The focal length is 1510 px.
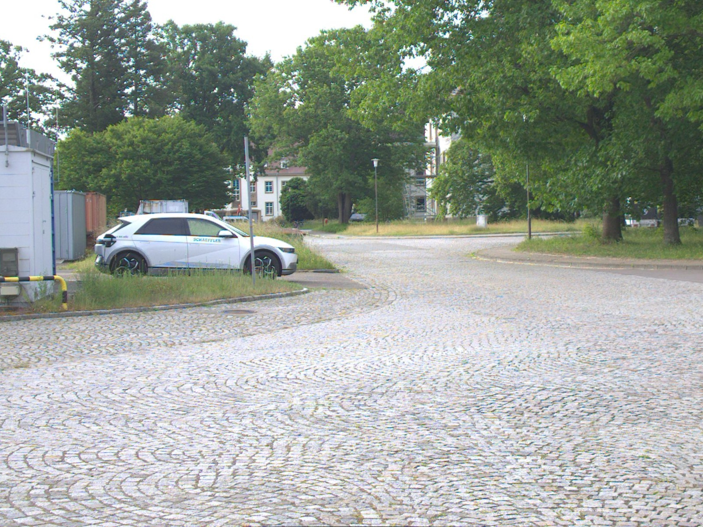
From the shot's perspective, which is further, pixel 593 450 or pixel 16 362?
pixel 16 362

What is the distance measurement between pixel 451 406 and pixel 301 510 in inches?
170

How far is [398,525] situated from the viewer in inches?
299

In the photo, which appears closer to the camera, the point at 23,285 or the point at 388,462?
the point at 388,462

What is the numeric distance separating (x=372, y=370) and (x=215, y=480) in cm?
572

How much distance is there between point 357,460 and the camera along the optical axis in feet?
31.5

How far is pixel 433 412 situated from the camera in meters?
11.9

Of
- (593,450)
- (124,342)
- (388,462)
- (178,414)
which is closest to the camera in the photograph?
(388,462)

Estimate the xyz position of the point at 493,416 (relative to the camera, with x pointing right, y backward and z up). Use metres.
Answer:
(1.09, -11.61, -1.18)

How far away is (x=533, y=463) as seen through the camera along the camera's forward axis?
9642mm

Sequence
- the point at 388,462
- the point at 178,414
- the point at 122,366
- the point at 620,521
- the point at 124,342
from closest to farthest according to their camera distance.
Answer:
the point at 620,521 → the point at 388,462 → the point at 178,414 → the point at 122,366 → the point at 124,342

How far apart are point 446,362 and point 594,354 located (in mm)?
1680

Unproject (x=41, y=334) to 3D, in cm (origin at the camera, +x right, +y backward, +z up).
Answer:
(-449, -2177, -103)

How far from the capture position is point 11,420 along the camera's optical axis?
38.0 feet

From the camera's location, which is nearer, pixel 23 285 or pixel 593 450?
pixel 593 450

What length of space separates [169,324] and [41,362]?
5.56 meters

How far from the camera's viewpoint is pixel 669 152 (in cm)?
4409

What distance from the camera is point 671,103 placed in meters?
45.8

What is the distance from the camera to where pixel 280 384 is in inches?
535

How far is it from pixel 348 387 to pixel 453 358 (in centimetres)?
255

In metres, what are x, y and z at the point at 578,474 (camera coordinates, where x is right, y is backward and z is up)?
(1.39, -9.22, -1.28)

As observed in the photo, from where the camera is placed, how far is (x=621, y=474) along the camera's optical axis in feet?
30.1

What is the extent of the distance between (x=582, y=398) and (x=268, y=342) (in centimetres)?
711
